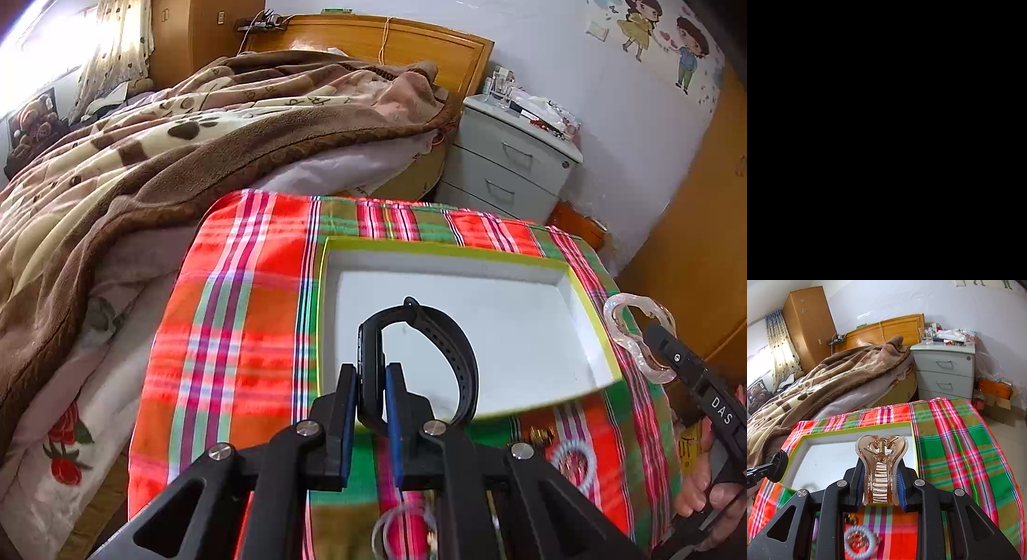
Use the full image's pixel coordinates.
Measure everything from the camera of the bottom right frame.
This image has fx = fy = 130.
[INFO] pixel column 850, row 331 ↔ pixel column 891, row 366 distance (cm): 139.2
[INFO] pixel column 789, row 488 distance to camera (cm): 17.9
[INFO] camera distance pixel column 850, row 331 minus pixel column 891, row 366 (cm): 84.5
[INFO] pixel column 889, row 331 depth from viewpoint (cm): 112.9
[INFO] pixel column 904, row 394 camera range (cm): 84.4
